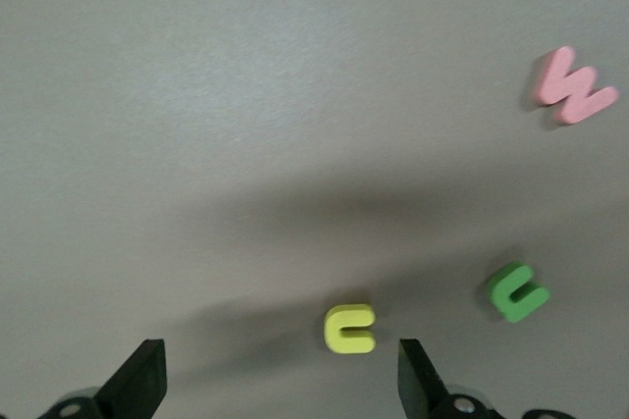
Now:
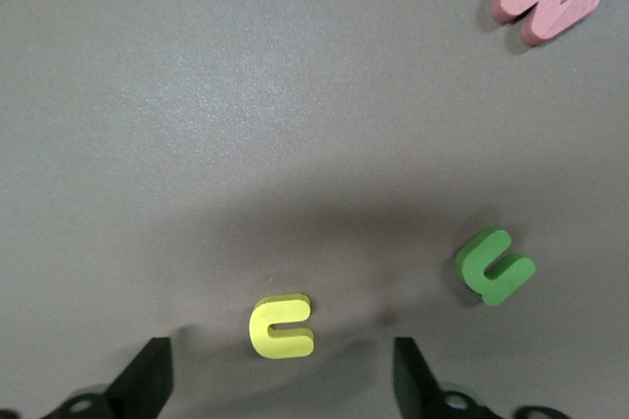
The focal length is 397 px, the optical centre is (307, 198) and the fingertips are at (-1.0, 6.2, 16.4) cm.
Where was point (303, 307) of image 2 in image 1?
[368, 315]
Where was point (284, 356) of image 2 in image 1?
[350, 351]
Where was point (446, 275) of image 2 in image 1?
[478, 296]
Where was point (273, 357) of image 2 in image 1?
[341, 352]
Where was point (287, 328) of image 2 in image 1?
[355, 330]
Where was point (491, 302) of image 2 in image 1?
[512, 319]
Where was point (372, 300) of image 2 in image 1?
[419, 312]
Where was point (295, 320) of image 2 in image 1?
[361, 325]
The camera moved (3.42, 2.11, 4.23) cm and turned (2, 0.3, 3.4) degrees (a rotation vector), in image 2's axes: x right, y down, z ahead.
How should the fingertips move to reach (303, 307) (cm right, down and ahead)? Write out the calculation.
Match in image 1: (368, 315)
Lens distortion: small
Corrected for the turn = (368, 315) rotated by (-2, -0.3, -3.4) degrees = (374, 326)
Parallax in x = 374 - 303 = 71 px
Pixels from centre = 374 - 307 = 67 px
Depth = (focal length * move right - pixels from centre * move ahead) / parallax = (397 * 3.42 - 67 * 4.23) / 71 = (1357.74 - 283.41) / 71 = 1074.33 / 71 = 15.1 cm
Right of the camera = (x - centre x) * depth / focal length = (303 - 307) * 15.1 / 397 = -0.2 cm
Down from the camera = (y - centre y) * depth / focal length = (307 - 198) * 15.1 / 397 = 4.1 cm
From the fingertips = (right, down, depth) - fingertips = (-0.2, 4.1, 15.1) - (-1.0, 6.2, 16.4) = (0.8, -2.1, -1.3) cm
Would the fingertips close on that exact spot? no
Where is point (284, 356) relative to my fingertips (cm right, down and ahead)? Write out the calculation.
Match in image 1: (350, 351)
Lens distortion: small
Corrected for the turn = (350, 351) rotated by (-2, -0.3, -3.4) degrees = (358, 364)
Parallax in x = 358 - 284 = 74 px
Pixels from centre = 358 - 307 = 51 px
Depth = (focal length * move right - pixels from centre * move ahead) / parallax = (397 * 3.42 - 51 * 4.23) / 74 = (1357.74 - 215.73) / 74 = 1142.01 / 74 = 15.4 cm
Right of the camera = (x - centre x) * depth / focal length = (284 - 307) * 15.4 / 397 = -0.9 cm
Down from the camera = (y - centre y) * depth / focal length = (356 - 198) * 15.4 / 397 = 6.1 cm
From the fingertips = (right, down, depth) - fingertips = (-0.9, 6.1, 15.4) - (-1.0, 6.2, 16.4) = (0.1, -0.1, -1.0) cm
Would the fingertips close on that exact spot? yes
